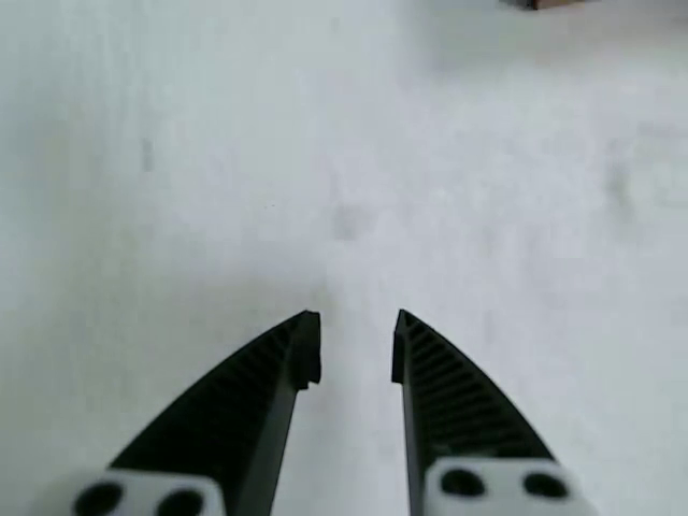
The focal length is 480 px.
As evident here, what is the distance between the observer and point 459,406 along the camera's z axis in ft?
0.308

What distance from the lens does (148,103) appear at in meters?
0.174

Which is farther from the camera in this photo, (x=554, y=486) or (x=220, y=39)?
(x=220, y=39)

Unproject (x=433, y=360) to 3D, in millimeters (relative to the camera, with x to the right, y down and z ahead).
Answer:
(20, 23, 109)

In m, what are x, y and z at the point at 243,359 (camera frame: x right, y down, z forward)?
(-0.023, 0.023, 0.111)

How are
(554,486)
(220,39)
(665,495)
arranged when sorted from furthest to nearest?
1. (220,39)
2. (665,495)
3. (554,486)

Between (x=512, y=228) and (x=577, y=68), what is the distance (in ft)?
0.186

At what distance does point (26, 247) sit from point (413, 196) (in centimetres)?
13.8

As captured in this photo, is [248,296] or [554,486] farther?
[248,296]

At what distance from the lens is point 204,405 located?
0.316 feet

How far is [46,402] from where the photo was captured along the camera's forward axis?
0.168 m

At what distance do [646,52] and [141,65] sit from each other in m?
0.172

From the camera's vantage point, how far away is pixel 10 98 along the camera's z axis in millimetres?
180

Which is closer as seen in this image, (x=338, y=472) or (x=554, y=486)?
(x=554, y=486)

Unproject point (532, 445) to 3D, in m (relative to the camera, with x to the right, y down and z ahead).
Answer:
(0.032, 0.032, 0.083)

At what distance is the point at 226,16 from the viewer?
0.569 feet

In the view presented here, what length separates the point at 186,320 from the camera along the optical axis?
16.5cm

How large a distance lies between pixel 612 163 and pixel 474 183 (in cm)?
4.3

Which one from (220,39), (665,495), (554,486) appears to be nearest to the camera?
(554,486)

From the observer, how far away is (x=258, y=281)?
0.536 feet

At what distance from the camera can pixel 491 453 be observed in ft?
0.267

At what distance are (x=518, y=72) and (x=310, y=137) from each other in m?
0.072

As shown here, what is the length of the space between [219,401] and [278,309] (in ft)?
0.215
